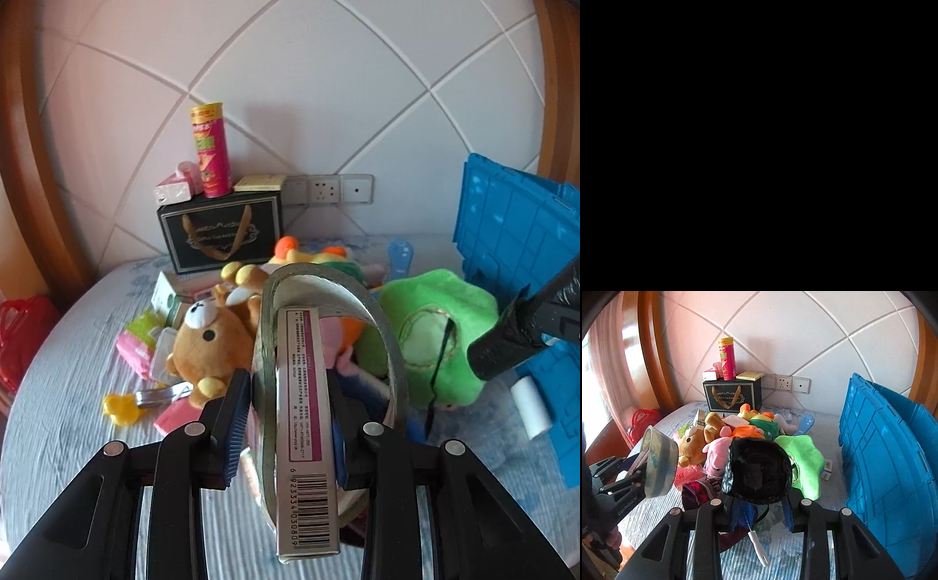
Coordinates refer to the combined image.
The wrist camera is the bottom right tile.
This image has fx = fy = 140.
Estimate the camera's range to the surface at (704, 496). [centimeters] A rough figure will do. 28
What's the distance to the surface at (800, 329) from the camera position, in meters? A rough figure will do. 0.43
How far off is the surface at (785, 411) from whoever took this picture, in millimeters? 688
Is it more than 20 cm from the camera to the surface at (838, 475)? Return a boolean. true
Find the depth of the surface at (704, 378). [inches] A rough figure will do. 23
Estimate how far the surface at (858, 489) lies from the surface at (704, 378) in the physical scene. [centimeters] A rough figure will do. 74
